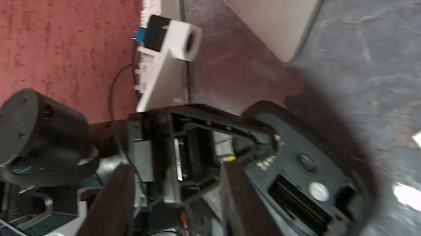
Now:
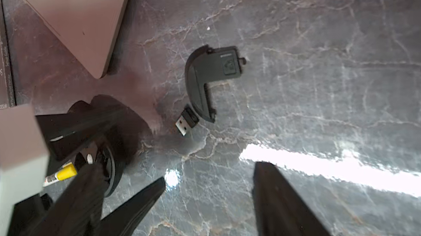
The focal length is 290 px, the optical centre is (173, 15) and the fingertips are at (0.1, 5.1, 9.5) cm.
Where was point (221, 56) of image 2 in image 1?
out of view
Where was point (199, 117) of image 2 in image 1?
out of view
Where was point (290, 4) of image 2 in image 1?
out of view
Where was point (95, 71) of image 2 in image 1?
[282, 53]
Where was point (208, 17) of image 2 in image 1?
out of view
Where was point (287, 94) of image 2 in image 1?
out of view
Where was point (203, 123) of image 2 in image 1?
out of view
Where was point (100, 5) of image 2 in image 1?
out of view
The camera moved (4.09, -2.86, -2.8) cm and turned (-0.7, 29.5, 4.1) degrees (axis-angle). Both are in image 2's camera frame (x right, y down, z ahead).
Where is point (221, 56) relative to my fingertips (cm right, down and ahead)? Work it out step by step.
Match in image 1: out of view, so can't triangulate
Estimated depth ≈ 21.7 cm
Right of the camera ≈ 3.6 cm
Down from the camera ≈ 2.9 cm
From the fingertips = (right, down, depth) - fingertips = (3.6, 2.9, 21.7) - (0.1, 5.1, 9.5) = (3.5, -2.2, 12.2) cm
Between the fingers? no
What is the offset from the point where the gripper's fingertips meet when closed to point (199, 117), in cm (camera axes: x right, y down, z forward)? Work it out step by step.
Match in image 1: out of view, so can't triangulate
Estimated depth ≈ 23.6 cm
Right of the camera ≈ 2.1 cm
Down from the camera ≈ 7.8 cm
From the fingertips = (right, down, depth) - fingertips = (2.1, 7.8, 23.6) - (0.1, 5.1, 9.5) = (2.0, 2.7, 14.1) cm
Between the fingers? no
